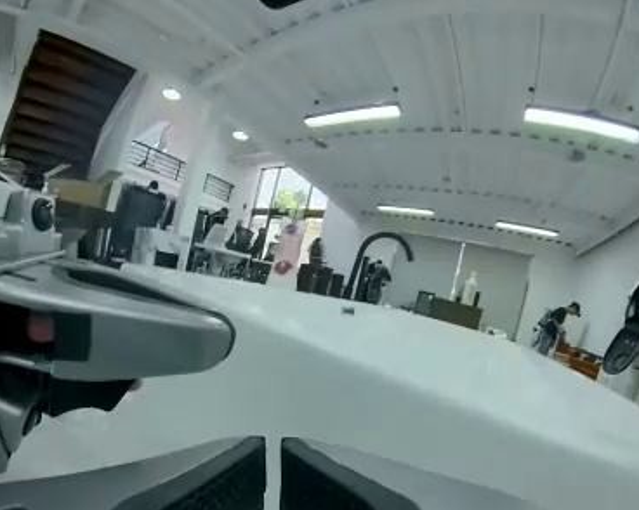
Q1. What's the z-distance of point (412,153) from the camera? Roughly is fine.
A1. roughly 405 cm

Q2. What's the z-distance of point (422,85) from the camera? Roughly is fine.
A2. roughly 266 cm

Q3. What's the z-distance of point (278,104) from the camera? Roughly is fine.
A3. roughly 354 cm

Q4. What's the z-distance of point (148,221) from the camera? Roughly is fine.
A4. roughly 292 cm

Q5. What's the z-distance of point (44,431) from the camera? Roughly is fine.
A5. roughly 42 cm

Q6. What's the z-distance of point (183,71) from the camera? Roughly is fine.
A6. roughly 284 cm

